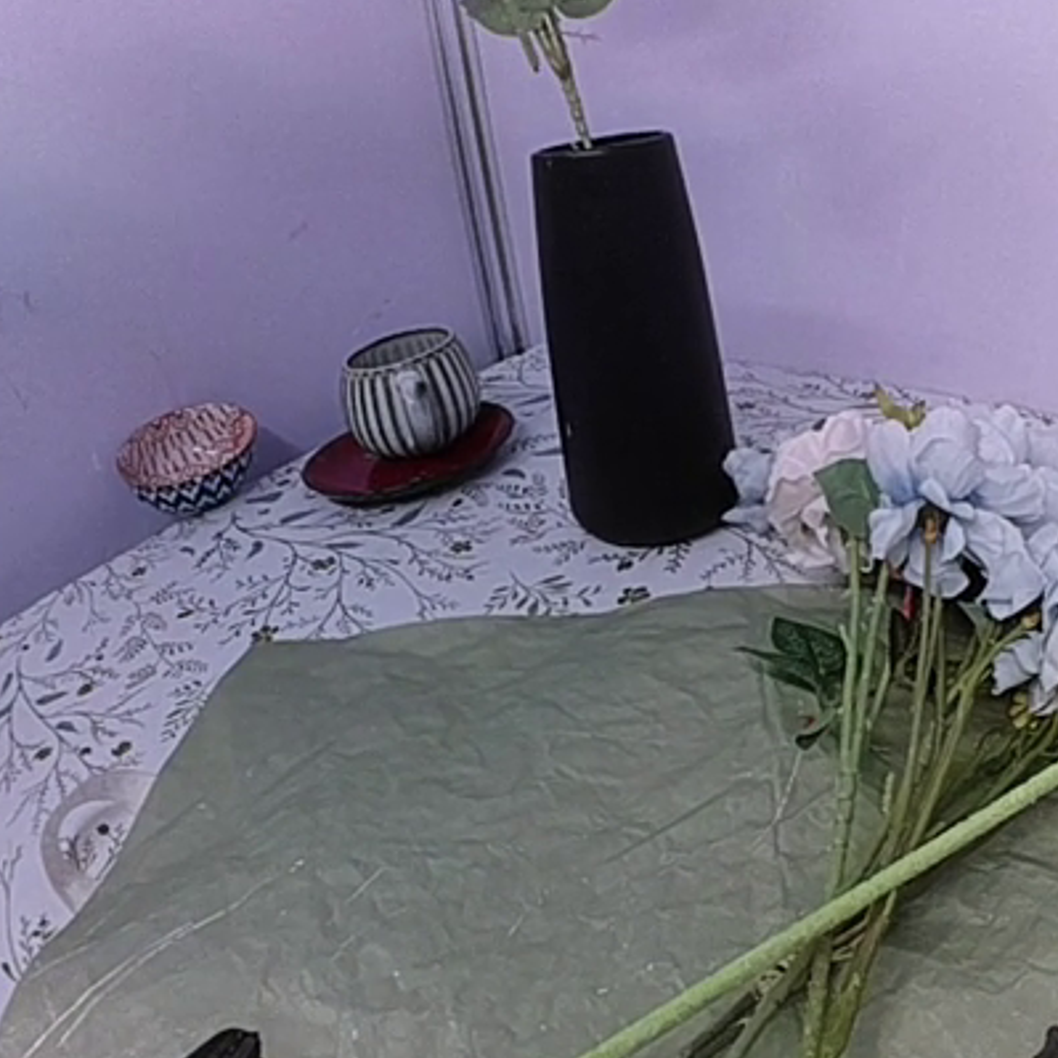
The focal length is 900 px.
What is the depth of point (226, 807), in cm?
33.5
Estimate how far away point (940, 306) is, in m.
0.59
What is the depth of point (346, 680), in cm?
41.6
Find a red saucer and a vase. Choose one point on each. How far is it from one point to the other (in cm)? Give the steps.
Red saucer: pixel (340, 470), depth ≈ 61.6 cm
Vase: pixel (629, 322), depth ≈ 42.2 cm
Gap in the image plane ≈ 21.3 cm
Depth gap = 61.6 − 42.2 = 19.4 cm
Straight-line distance = √(gap in the image plane² + depth gap²) = √(21.3² + 19.4²) = 28.8 cm
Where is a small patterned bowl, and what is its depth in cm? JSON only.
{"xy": [181, 462], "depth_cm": 62.8}
